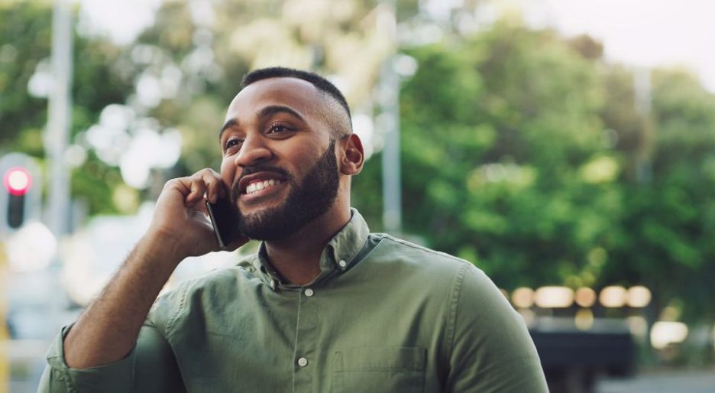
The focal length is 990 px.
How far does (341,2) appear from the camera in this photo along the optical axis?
22656 mm

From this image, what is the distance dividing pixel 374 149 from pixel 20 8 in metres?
10.6

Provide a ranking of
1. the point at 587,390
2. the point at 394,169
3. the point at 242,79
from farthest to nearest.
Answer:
the point at 394,169 → the point at 587,390 → the point at 242,79

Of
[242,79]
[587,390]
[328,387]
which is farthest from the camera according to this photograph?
[587,390]

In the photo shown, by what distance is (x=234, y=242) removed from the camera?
2557 mm

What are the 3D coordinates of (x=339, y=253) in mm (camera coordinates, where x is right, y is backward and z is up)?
(-43, -2396, -137)

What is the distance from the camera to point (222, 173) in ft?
8.40

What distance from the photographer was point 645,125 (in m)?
28.9

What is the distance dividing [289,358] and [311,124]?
0.59m

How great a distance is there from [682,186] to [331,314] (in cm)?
2835

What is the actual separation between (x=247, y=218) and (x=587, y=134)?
2374 centimetres

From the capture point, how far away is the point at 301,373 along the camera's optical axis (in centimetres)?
225

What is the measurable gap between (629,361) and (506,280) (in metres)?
13.1

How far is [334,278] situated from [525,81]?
958 inches

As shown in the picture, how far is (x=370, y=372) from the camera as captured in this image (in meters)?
2.17

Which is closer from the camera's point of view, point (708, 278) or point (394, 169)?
point (394, 169)

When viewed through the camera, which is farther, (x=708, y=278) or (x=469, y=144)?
(x=708, y=278)

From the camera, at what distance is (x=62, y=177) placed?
778 inches

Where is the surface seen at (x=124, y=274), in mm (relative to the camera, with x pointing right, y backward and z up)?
(-544, -2318, -183)

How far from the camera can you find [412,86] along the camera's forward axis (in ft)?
76.2

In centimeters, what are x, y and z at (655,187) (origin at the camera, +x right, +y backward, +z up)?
(877, -2923, 26)

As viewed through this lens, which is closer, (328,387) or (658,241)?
(328,387)

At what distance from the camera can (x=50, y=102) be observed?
25688 millimetres
